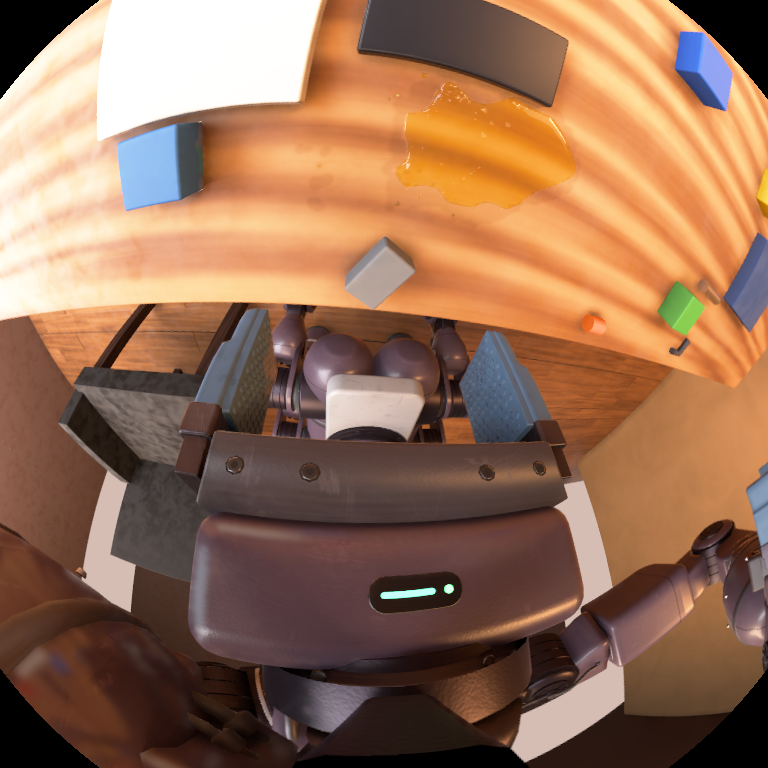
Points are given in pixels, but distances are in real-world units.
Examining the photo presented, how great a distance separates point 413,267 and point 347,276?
0.145 ft

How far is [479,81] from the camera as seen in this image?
88mm

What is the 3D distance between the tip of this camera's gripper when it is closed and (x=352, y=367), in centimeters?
42.0

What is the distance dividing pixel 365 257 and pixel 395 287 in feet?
0.090

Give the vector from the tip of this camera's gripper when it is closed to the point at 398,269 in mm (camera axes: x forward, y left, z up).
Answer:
(33, -12, 53)

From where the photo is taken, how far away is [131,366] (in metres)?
1.169

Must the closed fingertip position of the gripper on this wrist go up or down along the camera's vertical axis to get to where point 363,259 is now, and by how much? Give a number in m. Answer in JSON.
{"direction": "up", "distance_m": 0.064}

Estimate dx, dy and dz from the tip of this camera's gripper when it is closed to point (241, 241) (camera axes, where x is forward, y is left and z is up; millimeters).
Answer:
(27, 90, 78)

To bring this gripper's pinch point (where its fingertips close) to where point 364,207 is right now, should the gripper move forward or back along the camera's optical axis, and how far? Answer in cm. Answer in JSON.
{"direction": "forward", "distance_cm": 2.0}

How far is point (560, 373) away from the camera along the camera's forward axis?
141.6 cm

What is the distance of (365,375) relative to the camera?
1.753ft

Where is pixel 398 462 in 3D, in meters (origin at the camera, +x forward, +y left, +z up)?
(0.066, -0.003, -0.018)

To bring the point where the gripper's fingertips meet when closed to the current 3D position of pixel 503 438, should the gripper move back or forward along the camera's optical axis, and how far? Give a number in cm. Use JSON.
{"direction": "back", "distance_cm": 2.6}

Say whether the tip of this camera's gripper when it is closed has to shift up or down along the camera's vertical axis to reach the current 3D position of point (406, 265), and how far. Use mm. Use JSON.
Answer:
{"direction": "up", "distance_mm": 55}

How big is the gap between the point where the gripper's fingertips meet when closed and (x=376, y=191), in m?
0.098

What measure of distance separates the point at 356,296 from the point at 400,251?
4.0cm

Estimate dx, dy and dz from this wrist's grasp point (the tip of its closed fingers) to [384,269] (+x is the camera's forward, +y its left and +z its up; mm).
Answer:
(33, -4, 53)

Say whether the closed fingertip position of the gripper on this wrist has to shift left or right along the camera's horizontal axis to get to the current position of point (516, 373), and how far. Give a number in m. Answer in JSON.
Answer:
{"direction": "right", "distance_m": 0.056}

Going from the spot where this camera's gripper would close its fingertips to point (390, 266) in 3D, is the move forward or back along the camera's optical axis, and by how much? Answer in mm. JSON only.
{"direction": "forward", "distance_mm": 32}

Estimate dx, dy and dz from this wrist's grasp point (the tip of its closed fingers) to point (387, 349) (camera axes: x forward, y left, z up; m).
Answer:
(0.463, -0.011, 0.056)
